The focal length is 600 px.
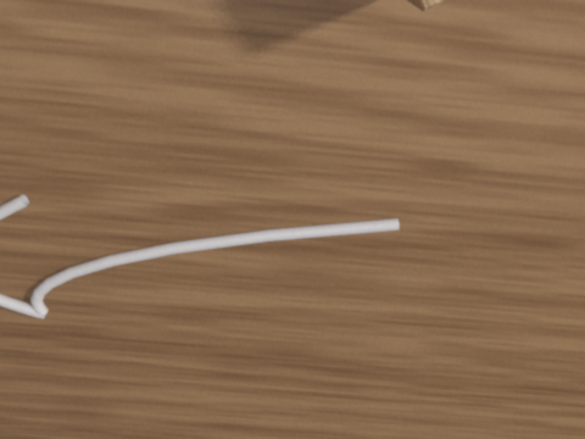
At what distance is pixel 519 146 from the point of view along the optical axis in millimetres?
290

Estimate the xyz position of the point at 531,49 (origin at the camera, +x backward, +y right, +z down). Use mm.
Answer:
(-269, 104, -74)

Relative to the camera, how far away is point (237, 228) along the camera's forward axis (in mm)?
303

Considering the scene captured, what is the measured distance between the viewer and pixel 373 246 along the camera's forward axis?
0.312 meters

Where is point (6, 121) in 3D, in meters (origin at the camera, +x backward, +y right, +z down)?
(-0.272, -0.132, -0.045)

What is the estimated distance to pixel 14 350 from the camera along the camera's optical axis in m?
0.333

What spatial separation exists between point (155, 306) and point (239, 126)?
11.2 cm

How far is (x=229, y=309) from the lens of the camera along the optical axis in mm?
326

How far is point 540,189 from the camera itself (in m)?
0.301

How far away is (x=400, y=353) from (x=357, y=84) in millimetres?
157

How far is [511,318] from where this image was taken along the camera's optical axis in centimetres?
33.7

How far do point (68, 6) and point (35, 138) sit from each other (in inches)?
2.49

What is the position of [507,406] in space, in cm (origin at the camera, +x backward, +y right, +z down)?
(-36.7, 12.7, 11.1)

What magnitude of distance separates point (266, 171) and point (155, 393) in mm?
155

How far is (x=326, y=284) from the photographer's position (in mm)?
321

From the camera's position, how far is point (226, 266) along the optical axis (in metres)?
0.313
